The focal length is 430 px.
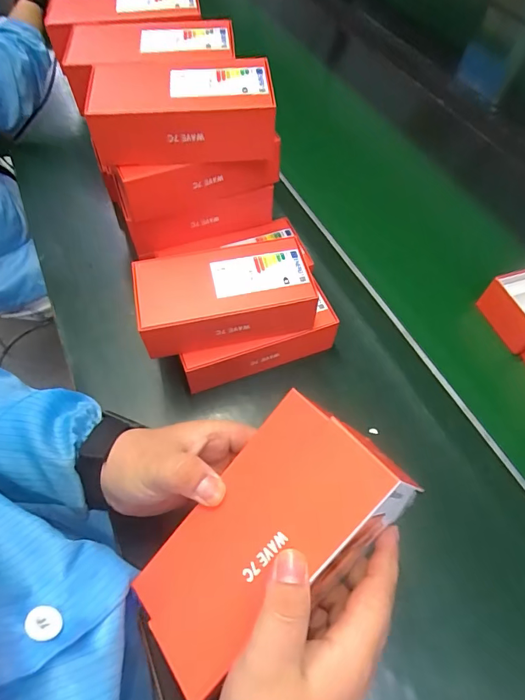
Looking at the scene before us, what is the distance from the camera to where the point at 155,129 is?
0.417 metres

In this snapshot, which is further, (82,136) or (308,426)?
(82,136)

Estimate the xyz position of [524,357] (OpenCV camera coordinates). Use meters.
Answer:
(0.327, 0.010, 0.532)

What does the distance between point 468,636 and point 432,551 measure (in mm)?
70

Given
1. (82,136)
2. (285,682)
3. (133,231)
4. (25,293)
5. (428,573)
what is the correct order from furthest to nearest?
(25,293)
(82,136)
(133,231)
(428,573)
(285,682)

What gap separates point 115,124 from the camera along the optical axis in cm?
41.4

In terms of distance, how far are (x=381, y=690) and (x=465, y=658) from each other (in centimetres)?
7.9

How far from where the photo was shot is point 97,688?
0.794ft

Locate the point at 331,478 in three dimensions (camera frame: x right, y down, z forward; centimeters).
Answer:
(4.3, 7.9, 26.0)

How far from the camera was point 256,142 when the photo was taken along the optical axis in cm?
44.5

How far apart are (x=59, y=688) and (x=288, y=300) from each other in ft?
1.105

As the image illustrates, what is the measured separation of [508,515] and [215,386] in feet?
1.099

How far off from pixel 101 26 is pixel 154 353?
377 mm

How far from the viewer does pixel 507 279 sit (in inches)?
21.80

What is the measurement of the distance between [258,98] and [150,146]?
4.62 inches

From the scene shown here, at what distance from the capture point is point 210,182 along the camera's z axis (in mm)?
482

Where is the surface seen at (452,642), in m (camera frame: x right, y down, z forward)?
(0.165, 0.254, 0.370)

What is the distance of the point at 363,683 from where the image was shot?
23.5cm

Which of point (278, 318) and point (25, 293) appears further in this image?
point (25, 293)

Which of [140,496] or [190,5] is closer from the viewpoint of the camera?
[140,496]

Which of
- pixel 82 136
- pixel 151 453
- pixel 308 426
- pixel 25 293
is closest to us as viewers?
pixel 308 426

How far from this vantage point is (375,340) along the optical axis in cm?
54.8

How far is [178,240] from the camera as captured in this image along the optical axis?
539 millimetres
